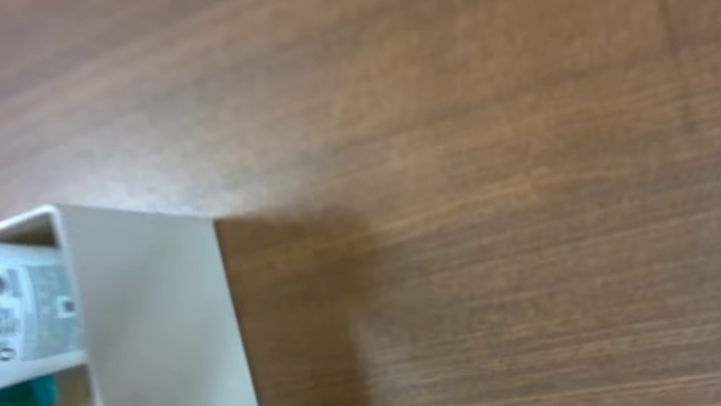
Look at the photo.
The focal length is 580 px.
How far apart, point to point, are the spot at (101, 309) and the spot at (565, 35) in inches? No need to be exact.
9
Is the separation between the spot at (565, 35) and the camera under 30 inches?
Yep
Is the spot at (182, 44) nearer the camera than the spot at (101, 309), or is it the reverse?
spot at (101, 309)
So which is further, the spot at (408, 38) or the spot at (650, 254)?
spot at (408, 38)
